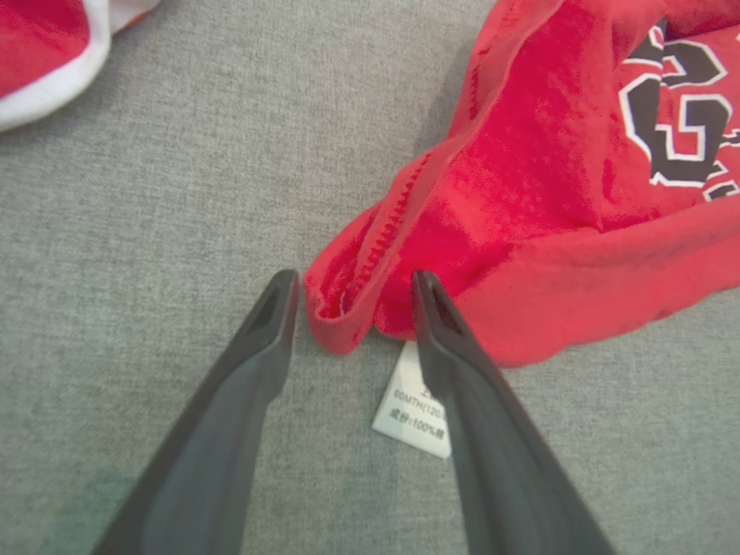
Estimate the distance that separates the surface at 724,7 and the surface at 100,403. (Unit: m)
about 0.311m
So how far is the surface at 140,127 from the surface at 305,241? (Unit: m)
about 0.057m
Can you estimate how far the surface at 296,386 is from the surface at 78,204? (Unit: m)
about 0.074m
